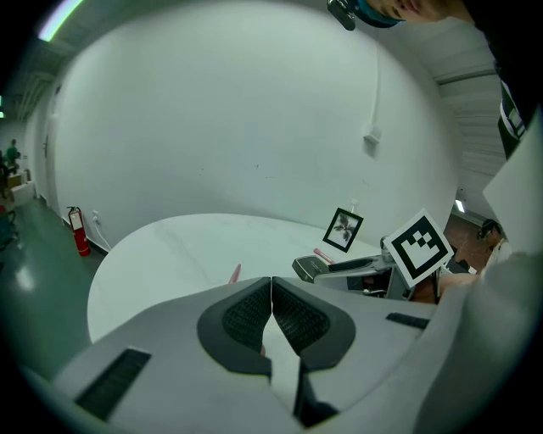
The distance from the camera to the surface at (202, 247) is 29.3 centimetres.
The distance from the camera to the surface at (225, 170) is 55.6 centimetres.
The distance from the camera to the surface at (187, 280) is 19.3 centimetres.
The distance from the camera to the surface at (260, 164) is 56.2 centimetres.
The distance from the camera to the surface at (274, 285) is 9.3 centimetres.
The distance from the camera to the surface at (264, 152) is 54.5 centimetres.
